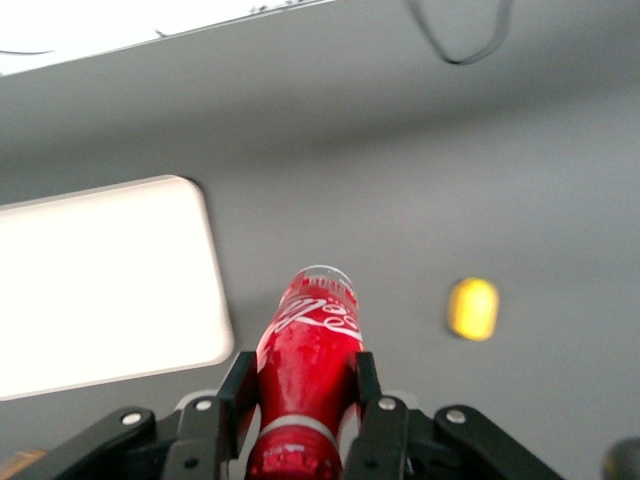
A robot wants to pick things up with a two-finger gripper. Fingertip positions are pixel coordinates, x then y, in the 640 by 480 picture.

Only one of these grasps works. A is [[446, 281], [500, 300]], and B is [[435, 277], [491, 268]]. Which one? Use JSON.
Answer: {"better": "A", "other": "slips"}

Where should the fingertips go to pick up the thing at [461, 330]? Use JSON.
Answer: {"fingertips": [[442, 299], [498, 307]]}

